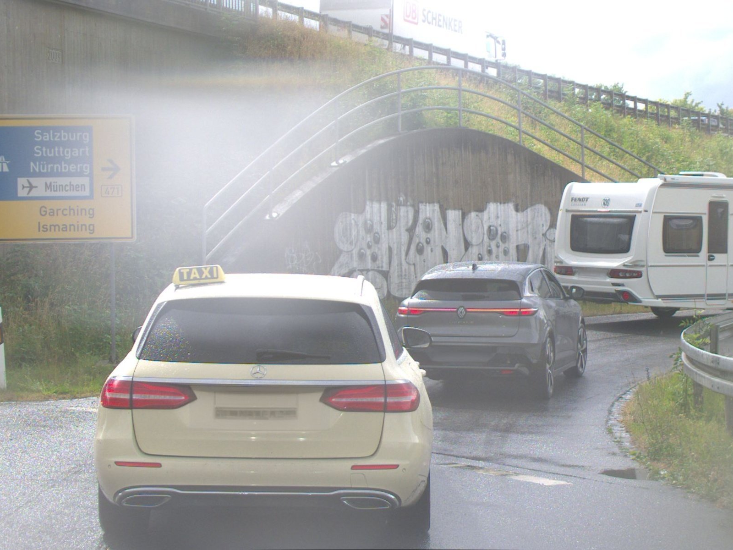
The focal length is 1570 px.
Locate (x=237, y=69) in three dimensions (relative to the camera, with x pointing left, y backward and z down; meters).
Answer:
(2.72, -32.95, -4.29)

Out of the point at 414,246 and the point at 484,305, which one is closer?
the point at 484,305

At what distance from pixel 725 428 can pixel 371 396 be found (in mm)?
7037

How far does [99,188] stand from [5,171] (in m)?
1.32

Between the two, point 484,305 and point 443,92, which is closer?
point 484,305

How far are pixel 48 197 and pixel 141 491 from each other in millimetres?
14985

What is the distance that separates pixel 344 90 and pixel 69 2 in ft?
18.9

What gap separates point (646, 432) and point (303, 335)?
7019 millimetres

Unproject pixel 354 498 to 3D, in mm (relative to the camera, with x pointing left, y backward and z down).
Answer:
(59, -7729, 1094)

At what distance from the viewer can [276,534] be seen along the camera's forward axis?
7.60 m

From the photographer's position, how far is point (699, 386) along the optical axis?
15.2 metres

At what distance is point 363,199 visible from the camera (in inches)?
1128

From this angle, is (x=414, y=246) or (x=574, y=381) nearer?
(x=574, y=381)

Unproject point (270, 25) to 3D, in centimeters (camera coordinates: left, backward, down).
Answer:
(213, -3506, -552)

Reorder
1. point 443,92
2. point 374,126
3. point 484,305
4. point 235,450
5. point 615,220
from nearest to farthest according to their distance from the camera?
point 235,450 → point 484,305 → point 615,220 → point 374,126 → point 443,92

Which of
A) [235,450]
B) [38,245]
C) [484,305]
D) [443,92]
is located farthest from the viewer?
[443,92]

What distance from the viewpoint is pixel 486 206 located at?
103 feet

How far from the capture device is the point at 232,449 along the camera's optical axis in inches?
306

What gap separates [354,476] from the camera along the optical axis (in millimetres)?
7720

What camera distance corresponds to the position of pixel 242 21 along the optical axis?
109 feet

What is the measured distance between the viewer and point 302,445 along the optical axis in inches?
306

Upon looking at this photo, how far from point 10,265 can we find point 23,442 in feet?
39.1

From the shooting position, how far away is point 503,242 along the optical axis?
31.6 meters
